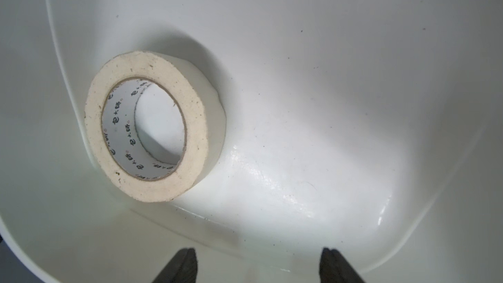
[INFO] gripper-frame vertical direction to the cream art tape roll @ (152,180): down
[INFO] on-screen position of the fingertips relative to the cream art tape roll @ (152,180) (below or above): below
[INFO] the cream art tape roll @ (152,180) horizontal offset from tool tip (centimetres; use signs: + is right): -9
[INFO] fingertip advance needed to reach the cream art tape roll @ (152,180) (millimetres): 84
